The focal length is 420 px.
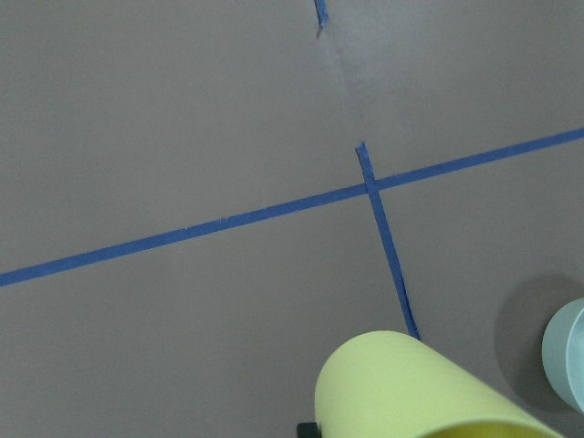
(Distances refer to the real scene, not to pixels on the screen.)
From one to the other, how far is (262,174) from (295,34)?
134 millimetres

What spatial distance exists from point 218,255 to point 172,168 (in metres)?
0.084

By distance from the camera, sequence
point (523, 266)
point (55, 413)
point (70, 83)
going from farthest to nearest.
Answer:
point (523, 266) → point (70, 83) → point (55, 413)

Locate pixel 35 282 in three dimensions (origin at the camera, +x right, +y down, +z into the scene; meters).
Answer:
(-0.203, 0.049, 0.334)

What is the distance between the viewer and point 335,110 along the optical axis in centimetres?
38.2

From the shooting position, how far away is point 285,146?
1.222 feet

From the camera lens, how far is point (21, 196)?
34.1cm

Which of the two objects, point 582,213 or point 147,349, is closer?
point 147,349

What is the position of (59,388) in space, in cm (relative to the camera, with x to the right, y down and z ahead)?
(-18.0, 13.0, 32.7)

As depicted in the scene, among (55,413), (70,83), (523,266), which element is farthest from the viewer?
(523,266)

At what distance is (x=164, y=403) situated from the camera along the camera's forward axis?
335 mm

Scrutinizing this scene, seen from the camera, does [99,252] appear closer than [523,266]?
Yes

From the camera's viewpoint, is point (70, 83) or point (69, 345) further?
point (70, 83)

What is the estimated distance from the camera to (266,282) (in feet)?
1.169

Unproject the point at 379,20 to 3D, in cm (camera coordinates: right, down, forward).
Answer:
(8.1, -18.7, 39.6)

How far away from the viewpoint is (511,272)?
0.383 meters

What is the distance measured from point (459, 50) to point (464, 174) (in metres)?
0.120

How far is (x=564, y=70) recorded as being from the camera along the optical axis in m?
0.412

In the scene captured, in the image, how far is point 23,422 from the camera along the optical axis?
0.321m

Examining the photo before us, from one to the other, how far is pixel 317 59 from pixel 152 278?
9.45 inches

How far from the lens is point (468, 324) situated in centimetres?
37.3

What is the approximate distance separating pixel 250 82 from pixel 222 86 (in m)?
0.025

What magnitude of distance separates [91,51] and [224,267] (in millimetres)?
217
